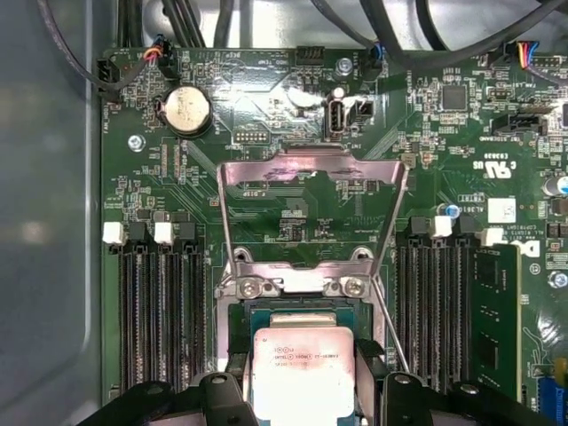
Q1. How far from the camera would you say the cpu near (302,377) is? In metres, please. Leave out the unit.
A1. 0.148

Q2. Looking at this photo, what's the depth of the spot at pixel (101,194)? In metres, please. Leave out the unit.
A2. 0.159

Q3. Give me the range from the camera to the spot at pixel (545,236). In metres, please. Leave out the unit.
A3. 0.165

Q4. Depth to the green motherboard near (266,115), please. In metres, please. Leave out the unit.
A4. 0.162

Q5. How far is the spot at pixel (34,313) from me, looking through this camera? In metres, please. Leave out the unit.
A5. 0.118

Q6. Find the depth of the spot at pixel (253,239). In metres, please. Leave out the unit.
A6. 0.161

